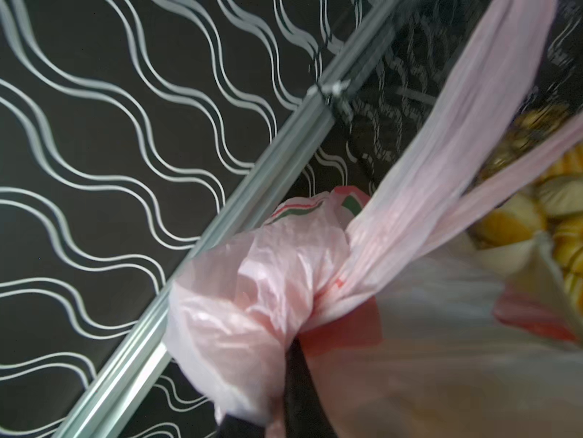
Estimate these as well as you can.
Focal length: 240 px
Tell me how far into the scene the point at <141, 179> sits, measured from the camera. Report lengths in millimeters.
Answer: 175 mm
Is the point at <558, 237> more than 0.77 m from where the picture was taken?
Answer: Nope
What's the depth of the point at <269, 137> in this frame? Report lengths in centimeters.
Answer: 22.9 cm
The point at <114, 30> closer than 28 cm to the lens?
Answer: Yep
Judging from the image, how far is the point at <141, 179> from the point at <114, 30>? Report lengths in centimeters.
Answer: 9.0 cm
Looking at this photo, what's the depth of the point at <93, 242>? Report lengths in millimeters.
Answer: 168 mm
